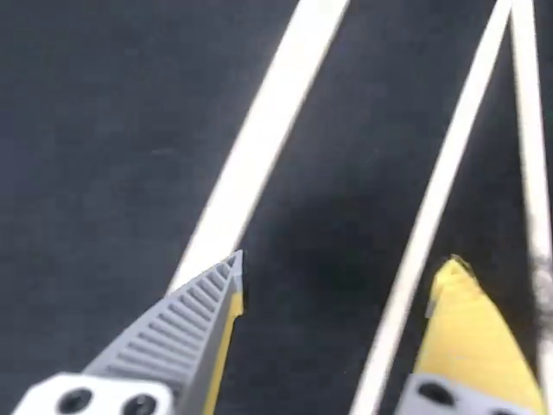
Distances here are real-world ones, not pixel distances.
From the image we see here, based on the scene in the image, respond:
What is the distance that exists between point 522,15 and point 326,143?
2.70 inches

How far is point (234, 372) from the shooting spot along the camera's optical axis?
0.144m

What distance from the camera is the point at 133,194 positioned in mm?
134

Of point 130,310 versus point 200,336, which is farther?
point 130,310

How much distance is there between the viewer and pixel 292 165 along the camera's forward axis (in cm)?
12.7

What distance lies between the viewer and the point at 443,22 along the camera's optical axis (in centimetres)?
11.8

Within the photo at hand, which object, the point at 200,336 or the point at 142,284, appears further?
the point at 142,284

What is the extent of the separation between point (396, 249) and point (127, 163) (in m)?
0.094

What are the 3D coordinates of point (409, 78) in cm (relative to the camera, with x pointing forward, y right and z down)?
(12.1, 4.4, -3.8)

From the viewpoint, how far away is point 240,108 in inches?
4.91

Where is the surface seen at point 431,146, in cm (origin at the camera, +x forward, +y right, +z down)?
(12.4, 5.2, -1.8)

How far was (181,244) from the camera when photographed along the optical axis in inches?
5.32

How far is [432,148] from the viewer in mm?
124

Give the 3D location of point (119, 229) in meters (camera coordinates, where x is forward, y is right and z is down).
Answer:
(0.137, -0.051, 0.009)

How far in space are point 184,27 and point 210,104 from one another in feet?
0.079

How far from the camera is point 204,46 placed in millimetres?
123

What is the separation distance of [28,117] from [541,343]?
19.1 centimetres

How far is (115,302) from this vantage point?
5.61 inches

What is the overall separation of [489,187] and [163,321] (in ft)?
0.350

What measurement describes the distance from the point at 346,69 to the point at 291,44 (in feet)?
0.060
